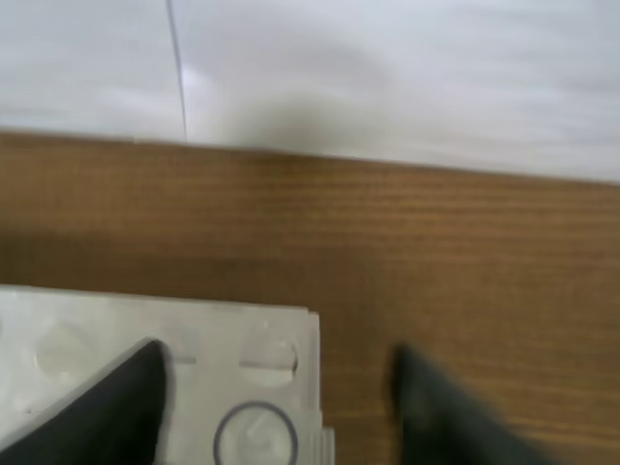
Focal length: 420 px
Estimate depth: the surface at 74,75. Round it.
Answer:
about 22 cm
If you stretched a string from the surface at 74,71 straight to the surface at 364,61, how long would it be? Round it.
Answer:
about 16 cm
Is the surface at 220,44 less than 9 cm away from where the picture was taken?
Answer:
no
